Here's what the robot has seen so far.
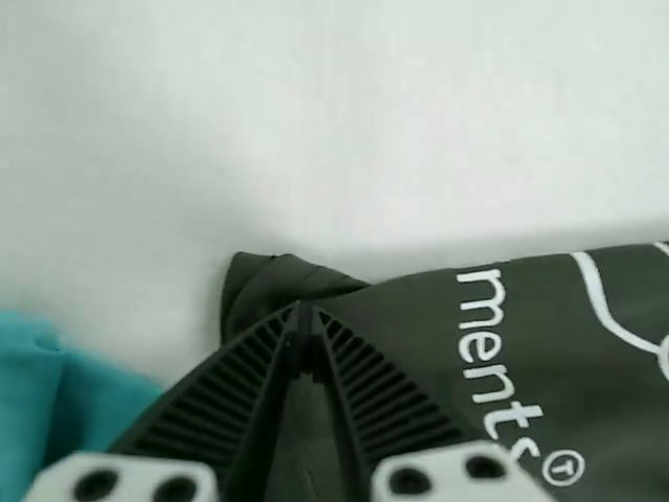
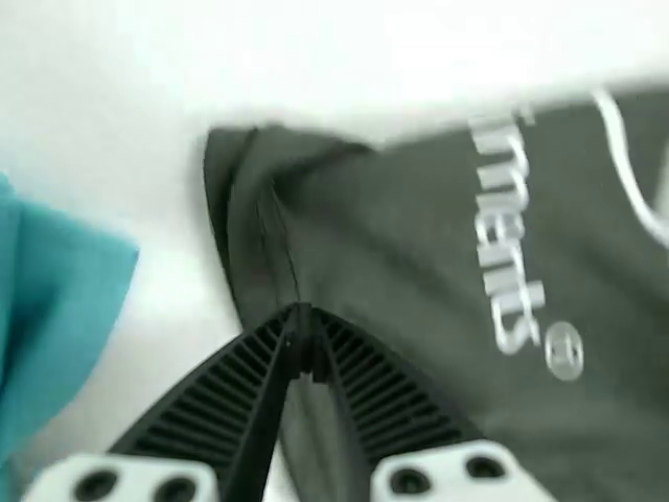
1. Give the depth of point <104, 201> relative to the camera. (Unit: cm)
14.8 centimeters or so.
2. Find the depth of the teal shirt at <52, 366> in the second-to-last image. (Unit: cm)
15.0 centimeters from the camera.
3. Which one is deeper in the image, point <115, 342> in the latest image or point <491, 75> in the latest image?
It would be point <115, 342> in the latest image.
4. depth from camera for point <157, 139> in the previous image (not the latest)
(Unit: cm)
Maybe 15.2 centimeters.
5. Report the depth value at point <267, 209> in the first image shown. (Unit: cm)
It's about 15.4 centimeters away.
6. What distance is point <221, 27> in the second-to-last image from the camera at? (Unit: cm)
Roughly 14.4 centimeters from the viewpoint.
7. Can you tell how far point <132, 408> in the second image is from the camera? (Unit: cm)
Roughly 17.4 centimeters.
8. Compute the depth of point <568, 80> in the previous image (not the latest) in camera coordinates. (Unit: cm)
Estimated at 14.1 centimeters.
